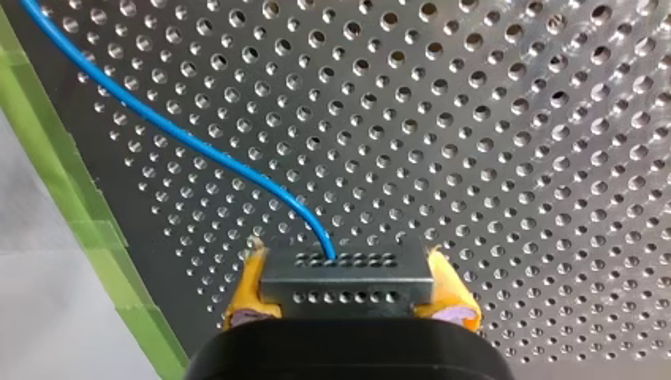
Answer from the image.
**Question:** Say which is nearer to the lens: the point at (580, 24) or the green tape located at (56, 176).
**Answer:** point at (580, 24)

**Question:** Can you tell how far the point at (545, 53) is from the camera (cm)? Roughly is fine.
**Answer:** 25

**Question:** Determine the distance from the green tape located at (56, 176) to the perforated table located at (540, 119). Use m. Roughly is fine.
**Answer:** 0.33

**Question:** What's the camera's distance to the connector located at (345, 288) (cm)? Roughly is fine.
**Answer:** 11

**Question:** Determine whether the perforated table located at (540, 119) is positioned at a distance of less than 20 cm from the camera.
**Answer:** Nope

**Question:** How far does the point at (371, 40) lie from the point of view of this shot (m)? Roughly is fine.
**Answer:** 0.26

